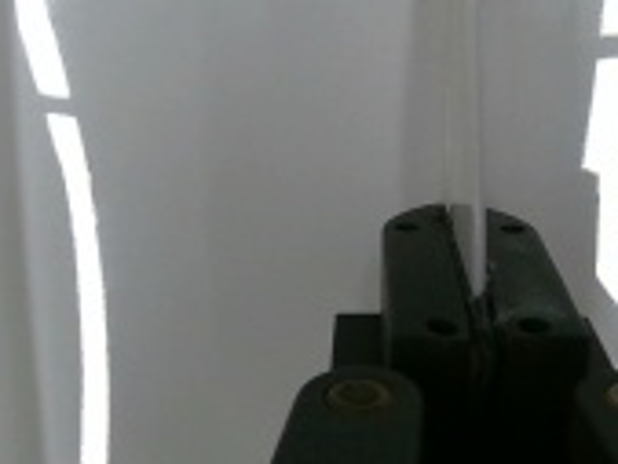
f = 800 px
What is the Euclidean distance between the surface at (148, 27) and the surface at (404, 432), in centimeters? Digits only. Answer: 12.2
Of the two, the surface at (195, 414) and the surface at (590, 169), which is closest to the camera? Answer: surface at (590, 169)
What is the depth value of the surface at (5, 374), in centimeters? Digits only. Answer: 19.0
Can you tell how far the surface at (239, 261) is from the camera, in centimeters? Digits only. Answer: 17.3
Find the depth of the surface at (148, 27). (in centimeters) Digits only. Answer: 16.7
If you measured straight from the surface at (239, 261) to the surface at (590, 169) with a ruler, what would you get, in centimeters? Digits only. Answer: 7.6
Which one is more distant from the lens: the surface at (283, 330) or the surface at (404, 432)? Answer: surface at (283, 330)
